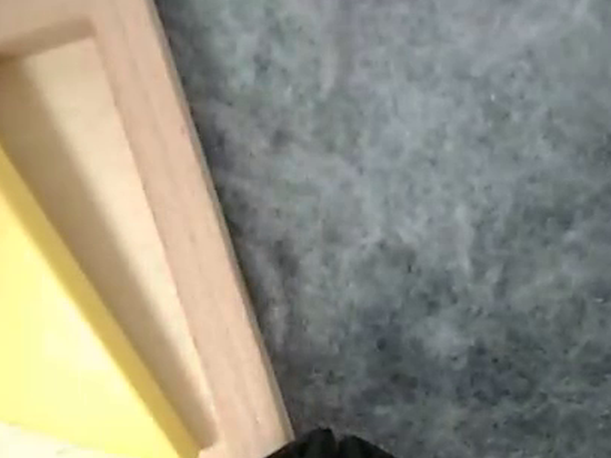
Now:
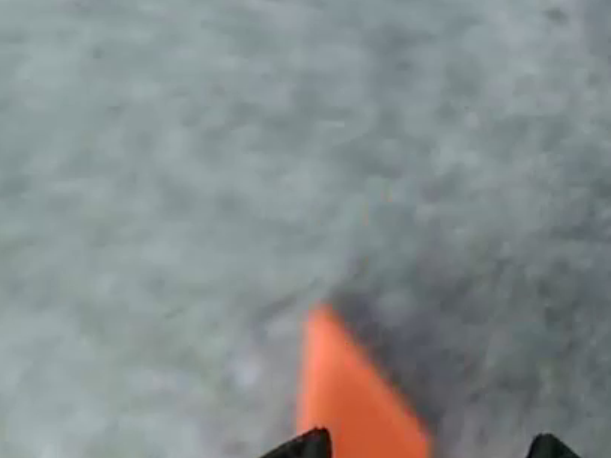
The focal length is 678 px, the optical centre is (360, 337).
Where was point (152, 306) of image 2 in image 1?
out of view
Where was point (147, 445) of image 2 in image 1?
out of view
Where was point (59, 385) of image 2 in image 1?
out of view
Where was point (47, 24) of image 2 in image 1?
out of view
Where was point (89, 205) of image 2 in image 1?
out of view
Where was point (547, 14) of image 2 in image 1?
out of view
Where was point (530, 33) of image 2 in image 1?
out of view
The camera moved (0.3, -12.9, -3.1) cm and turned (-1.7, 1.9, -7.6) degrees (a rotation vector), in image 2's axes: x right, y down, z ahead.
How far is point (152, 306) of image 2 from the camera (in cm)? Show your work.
Match in image 1: out of view, so can't triangulate
Depth by eye ~ 13.9 cm
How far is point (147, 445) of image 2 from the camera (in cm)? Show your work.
Match in image 1: out of view, so can't triangulate
Depth by eye ~ 14.4 cm
